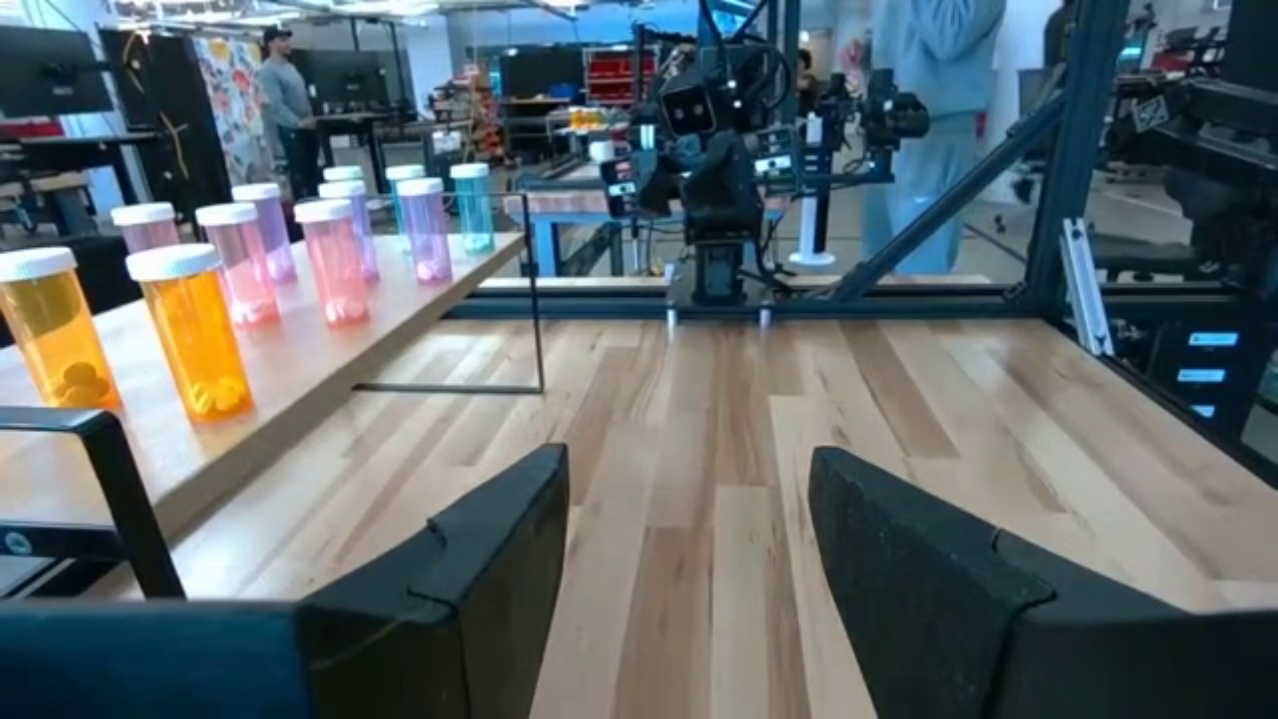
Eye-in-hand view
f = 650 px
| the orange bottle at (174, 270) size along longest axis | 6.5 centimetres |
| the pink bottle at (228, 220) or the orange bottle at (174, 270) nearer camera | The orange bottle |
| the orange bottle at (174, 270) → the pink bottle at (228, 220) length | 12.7 centimetres |
